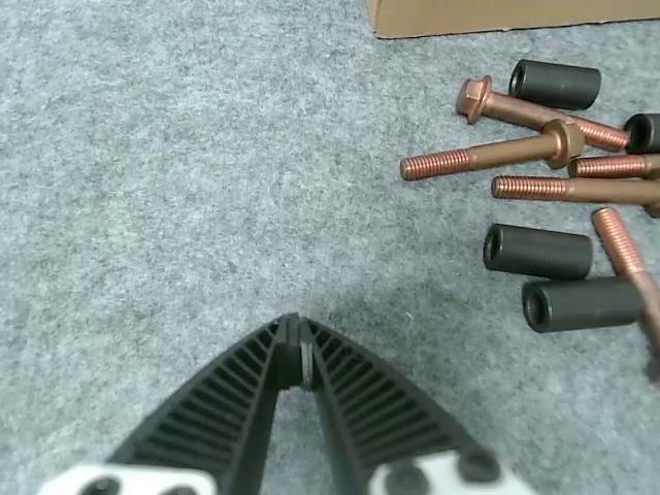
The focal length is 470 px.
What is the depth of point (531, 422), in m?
0.13
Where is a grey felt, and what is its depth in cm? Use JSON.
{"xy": [202, 186], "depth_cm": 14.0}
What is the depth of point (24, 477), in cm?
11.4
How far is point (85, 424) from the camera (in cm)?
11.9
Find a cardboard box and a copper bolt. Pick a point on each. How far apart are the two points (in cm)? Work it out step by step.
Cardboard box: pixel (395, 18), depth ≈ 15.5 cm
Copper bolt: pixel (477, 98), depth ≈ 14.8 cm
Offset in the image plane ≈ 3.8 cm
Depth offset = 15.5 - 14.8 = 0.7 cm
Distance = √(offset in the image plane² + depth offset²) = √(3.8² + 0.7²) = 3.9 cm
